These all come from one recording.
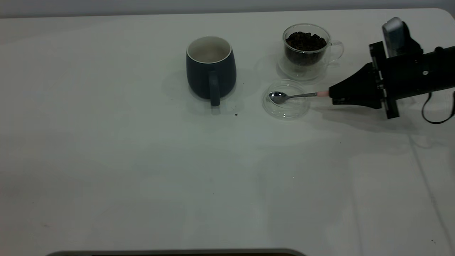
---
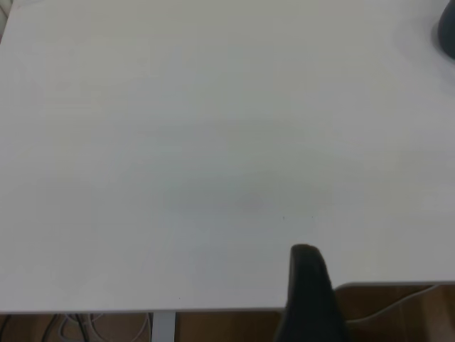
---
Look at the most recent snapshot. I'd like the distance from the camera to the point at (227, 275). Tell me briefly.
Roughly 46.7 centimetres from the viewpoint.
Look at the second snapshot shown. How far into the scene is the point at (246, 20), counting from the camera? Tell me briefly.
About 62.0 centimetres.
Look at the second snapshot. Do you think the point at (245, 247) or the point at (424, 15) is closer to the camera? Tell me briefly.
The point at (245, 247) is closer to the camera.
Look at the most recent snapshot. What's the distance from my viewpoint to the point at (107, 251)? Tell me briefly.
Looks like 48.2 centimetres.
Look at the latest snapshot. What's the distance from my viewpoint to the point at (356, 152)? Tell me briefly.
52.5 centimetres.
